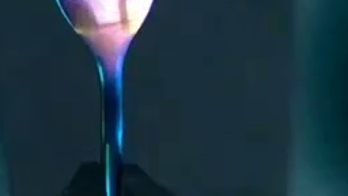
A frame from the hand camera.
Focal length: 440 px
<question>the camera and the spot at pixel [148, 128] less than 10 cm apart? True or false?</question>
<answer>False</answer>
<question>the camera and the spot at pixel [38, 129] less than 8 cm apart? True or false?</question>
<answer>False</answer>
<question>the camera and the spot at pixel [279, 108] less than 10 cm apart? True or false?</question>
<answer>False</answer>
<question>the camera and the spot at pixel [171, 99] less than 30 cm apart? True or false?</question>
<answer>True</answer>
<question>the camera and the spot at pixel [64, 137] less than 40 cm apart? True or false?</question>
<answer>True</answer>
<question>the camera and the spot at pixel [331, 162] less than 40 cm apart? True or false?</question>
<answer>True</answer>
